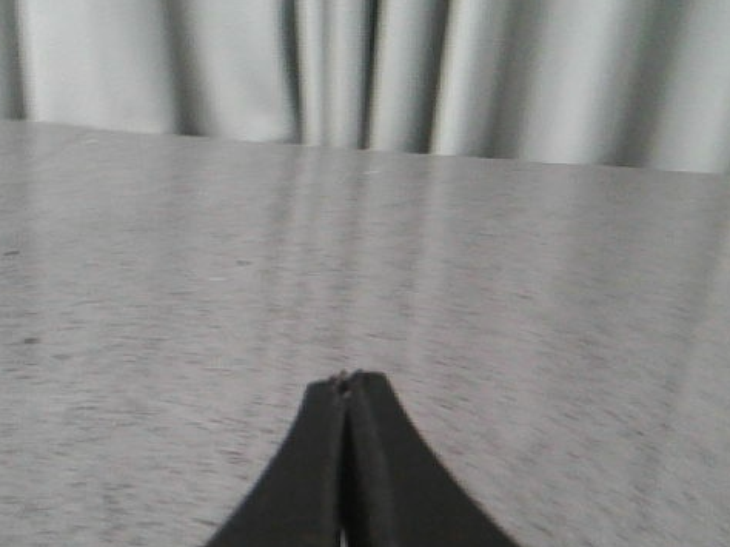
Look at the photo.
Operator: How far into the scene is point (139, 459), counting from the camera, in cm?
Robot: 26.3 centimeters
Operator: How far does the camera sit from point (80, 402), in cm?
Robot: 28.9 centimeters
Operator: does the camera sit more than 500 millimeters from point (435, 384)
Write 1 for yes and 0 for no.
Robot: 0
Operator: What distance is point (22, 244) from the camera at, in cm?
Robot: 41.9 centimeters
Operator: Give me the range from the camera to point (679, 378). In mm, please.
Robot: 339 millimeters
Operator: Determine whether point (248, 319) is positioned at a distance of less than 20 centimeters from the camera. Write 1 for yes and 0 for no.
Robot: 0
